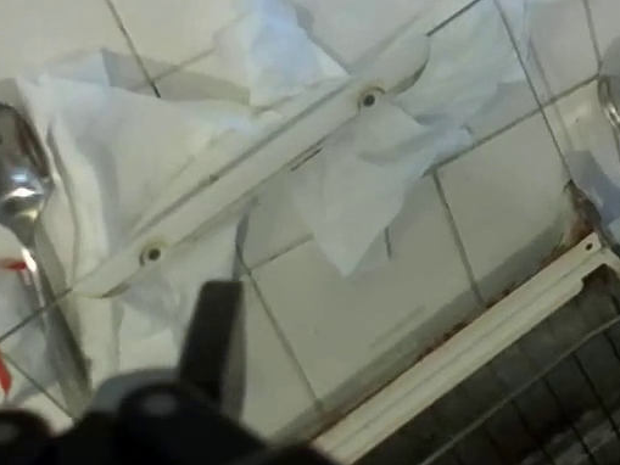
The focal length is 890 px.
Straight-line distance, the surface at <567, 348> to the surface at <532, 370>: 2.4 centimetres.
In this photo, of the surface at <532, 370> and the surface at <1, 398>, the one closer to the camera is the surface at <1, 398>.
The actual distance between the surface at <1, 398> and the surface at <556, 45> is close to 33.9 centimetres.
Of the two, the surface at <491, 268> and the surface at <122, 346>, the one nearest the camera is the surface at <122, 346>.
